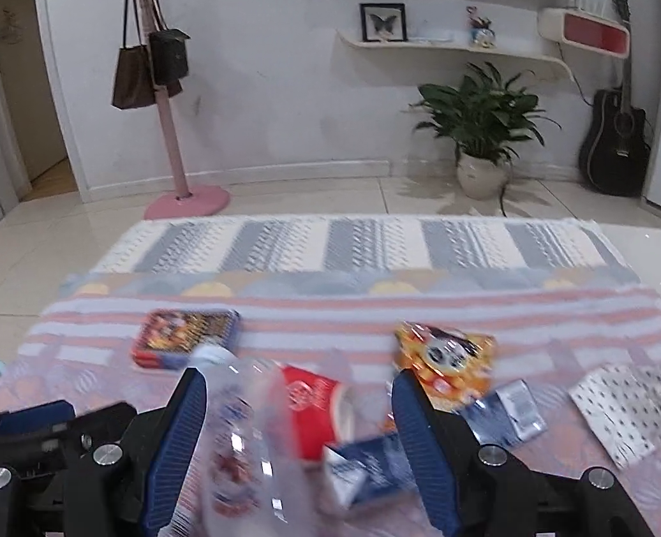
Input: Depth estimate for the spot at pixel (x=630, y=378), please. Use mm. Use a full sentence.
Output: The distance from the camera to the spot at pixel (x=630, y=378) is 238 millimetres.
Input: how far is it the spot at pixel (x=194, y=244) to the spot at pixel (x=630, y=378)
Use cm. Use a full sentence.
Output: Measured point to point, the spot at pixel (x=194, y=244) and the spot at pixel (x=630, y=378) are 52 centimetres apart.
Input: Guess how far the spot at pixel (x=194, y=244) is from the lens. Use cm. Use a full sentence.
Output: The spot at pixel (x=194, y=244) lies at roughly 51 centimetres from the camera.
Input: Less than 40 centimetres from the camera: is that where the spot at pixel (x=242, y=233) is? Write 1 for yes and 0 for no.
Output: 0
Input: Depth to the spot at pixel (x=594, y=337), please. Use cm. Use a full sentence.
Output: From where the picture was taken, the spot at pixel (x=594, y=337) is about 32 centimetres away.
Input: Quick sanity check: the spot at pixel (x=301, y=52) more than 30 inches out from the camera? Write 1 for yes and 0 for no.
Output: 1
